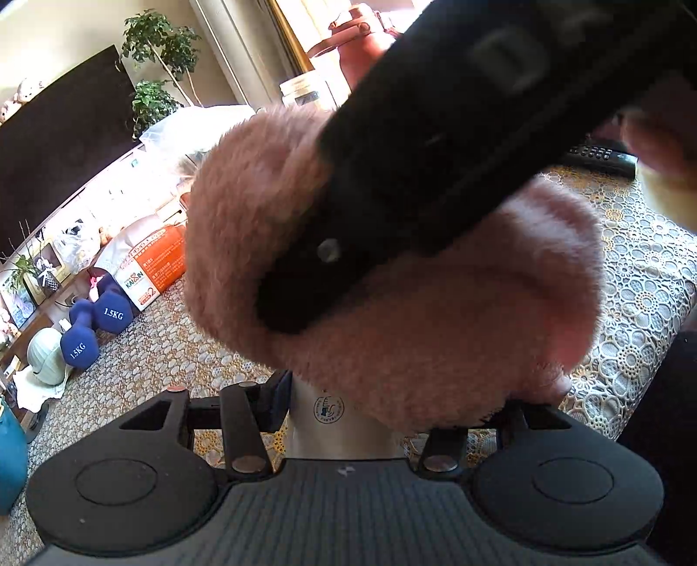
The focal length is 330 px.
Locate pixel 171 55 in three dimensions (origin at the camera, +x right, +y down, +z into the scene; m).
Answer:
(-0.910, -1.234, 1.192)

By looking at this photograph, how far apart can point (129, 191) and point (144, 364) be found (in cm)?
160.5

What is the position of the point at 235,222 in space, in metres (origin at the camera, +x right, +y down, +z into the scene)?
(-0.023, -0.014, 0.064)

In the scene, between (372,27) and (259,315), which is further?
(372,27)

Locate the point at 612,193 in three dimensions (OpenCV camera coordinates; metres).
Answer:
(0.256, -0.092, 0.224)

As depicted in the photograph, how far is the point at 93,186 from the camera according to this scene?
131.5 centimetres

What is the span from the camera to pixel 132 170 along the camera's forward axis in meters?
1.413

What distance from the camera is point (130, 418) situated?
0.067 metres

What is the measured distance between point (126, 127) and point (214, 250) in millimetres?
1855

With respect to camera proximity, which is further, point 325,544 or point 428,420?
point 428,420

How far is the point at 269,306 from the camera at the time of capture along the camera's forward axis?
0.232 feet

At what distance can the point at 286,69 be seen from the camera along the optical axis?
136.0 cm

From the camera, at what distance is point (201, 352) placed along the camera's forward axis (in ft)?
0.919

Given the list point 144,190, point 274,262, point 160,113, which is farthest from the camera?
point 144,190

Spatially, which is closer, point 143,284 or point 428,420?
point 428,420

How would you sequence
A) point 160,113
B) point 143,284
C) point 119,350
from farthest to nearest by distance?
1. point 160,113
2. point 143,284
3. point 119,350

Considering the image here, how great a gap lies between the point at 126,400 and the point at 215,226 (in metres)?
0.307

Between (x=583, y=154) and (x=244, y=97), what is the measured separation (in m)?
1.705

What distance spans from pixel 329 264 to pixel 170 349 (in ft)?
1.023

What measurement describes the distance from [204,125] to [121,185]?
144.1cm

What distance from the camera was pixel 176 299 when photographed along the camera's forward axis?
396 millimetres

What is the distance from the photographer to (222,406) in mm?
87

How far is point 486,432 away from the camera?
13.6 cm
